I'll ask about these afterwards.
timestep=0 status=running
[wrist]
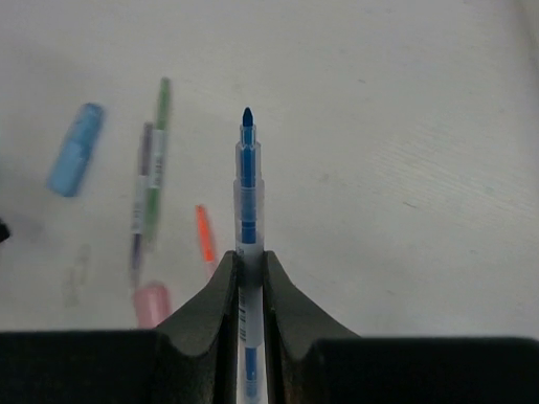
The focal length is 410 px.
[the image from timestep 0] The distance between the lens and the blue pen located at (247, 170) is 13.0 cm.
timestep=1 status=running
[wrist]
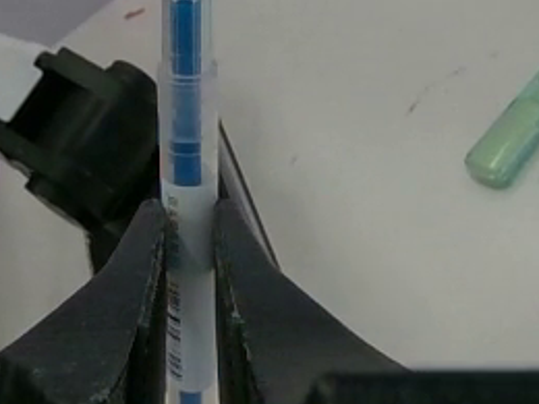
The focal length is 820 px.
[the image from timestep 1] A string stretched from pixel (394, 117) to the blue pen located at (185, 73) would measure 37.8 cm.
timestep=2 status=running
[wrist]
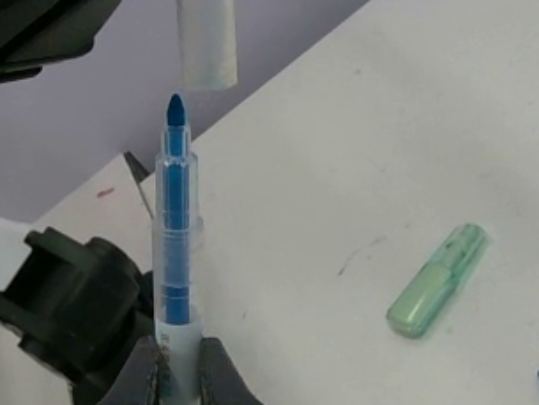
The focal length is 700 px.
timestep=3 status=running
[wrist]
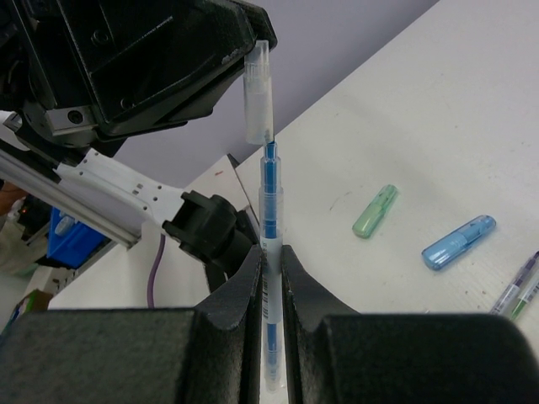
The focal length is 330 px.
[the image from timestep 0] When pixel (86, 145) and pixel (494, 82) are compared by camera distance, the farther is pixel (86, 145).
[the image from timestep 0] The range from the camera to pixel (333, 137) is 30.8 cm.
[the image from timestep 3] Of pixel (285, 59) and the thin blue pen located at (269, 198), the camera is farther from pixel (285, 59).
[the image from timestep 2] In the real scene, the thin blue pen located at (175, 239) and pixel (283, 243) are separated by 42.4 cm, point to point.
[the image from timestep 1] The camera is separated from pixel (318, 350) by 8.5 cm.
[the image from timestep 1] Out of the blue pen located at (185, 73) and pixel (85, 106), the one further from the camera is pixel (85, 106).
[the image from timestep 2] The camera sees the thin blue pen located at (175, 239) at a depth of 13.0 cm.
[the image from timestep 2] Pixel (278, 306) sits 51.3 cm from the camera.
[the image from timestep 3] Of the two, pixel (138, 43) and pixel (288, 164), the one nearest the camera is pixel (138, 43).
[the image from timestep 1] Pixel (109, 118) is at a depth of 42.8 cm.
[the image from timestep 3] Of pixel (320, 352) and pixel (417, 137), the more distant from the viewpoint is pixel (417, 137).
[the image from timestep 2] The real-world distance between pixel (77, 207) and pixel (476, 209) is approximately 41.6 cm.
